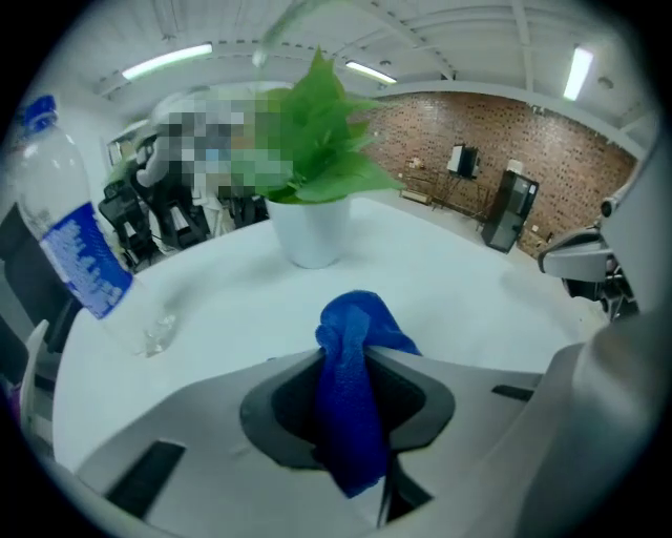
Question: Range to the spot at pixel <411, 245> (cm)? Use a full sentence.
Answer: Looking through the camera, the spot at pixel <411, 245> is about 24.6 cm away.

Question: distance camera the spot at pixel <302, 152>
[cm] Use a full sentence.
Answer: The camera sees the spot at pixel <302, 152> at a depth of 12.2 cm.

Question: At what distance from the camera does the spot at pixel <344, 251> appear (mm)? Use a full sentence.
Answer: The spot at pixel <344, 251> has a depth from the camera of 228 mm.

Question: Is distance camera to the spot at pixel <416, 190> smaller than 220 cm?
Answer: Nope

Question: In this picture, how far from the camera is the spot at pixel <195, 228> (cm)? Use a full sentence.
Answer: In this image, the depth of the spot at pixel <195, 228> is roughly 93.3 cm.

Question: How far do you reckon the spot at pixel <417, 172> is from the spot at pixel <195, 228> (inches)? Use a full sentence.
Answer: The estimated distance from the spot at pixel <195, 228> to the spot at pixel <417, 172> is 163.8 in.

